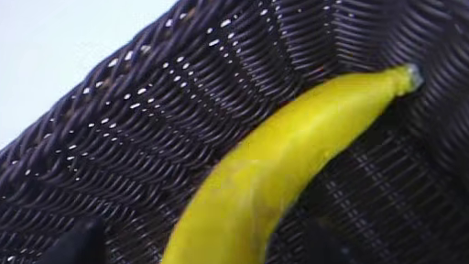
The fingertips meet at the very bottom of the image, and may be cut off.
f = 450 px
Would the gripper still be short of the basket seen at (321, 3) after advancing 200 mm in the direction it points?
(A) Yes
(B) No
(B)
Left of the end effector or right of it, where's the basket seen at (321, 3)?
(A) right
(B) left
(A)
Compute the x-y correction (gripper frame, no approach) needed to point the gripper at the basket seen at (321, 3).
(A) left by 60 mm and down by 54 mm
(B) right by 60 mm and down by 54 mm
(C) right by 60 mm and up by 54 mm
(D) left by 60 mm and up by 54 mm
(C)
